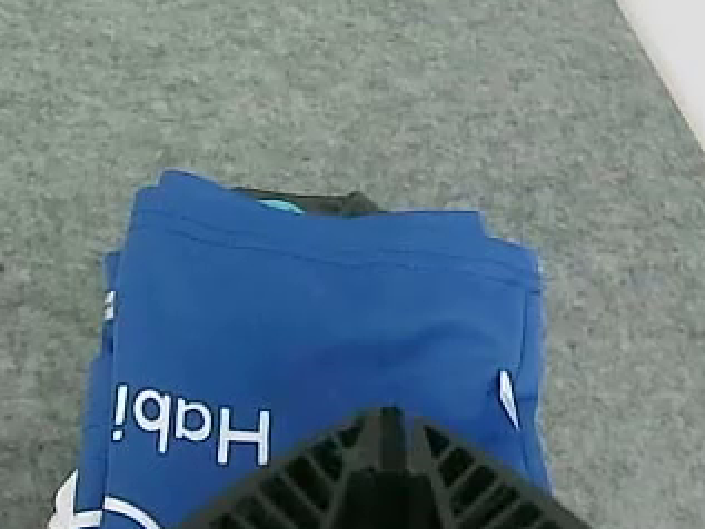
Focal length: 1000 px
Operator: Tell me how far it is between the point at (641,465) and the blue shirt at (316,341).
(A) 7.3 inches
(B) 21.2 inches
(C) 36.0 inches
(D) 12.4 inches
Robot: A
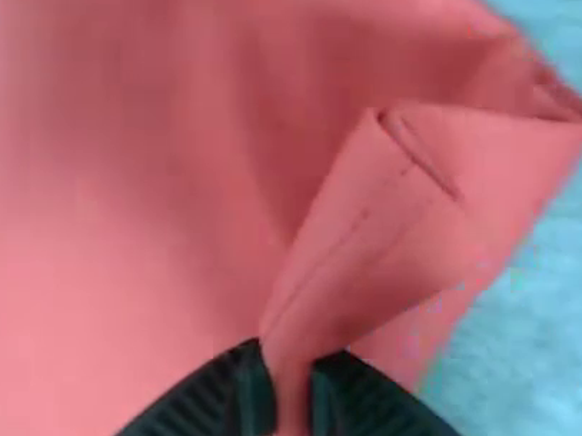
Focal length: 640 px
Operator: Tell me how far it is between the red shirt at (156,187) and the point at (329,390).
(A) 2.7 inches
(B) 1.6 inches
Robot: A
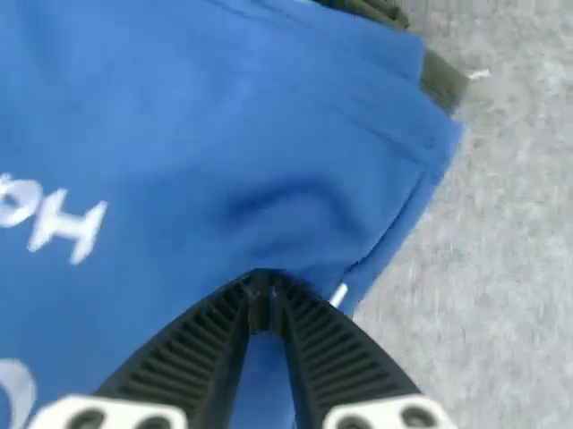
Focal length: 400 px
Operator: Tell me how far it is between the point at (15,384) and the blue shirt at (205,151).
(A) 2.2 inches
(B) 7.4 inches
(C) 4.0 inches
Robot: C
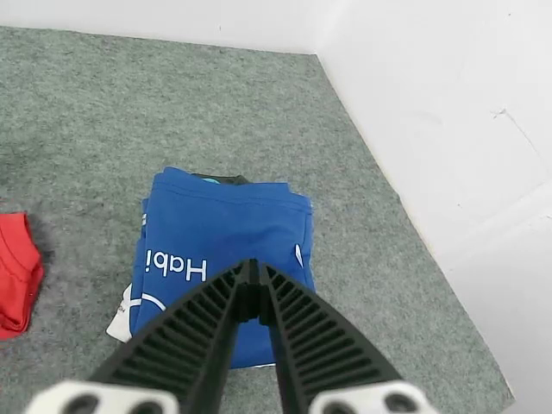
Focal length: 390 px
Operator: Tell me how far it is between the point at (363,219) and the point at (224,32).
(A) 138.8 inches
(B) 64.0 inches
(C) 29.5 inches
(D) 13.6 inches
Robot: D
